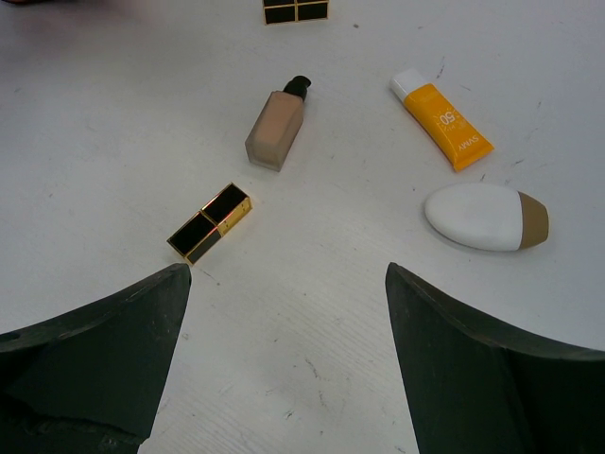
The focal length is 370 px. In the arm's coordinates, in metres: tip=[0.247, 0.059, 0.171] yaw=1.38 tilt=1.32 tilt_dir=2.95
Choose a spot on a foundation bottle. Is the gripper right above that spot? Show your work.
Foundation bottle: pixel (276, 128)
Spot straight below the gripper: (293, 337)
Offset right in the picture ≈ -0.018 m
Offset up in the picture ≈ 0.177 m
Picture right, in the arm's axes = (cos(yaw), sin(yaw)) = (cos(1.38), sin(1.38)) = (0.190, 0.982)
Picture up, in the arm's axes = (-sin(yaw), cos(yaw)) = (-0.982, 0.190)
Move = offset right × picture right + offset up × picture up = -0.018 × (0.190, 0.982) + 0.177 × (-0.982, 0.190) = (-0.177, 0.016) m
Goal = tip + move = (0.247, 0.059) + (-0.177, 0.016) = (0.070, 0.075) m
Distance to move = √((-0.177)² + 0.016²) = 0.178 m
Lined up (within 0.02 m)? 0.178 ≥ 0.02, so no
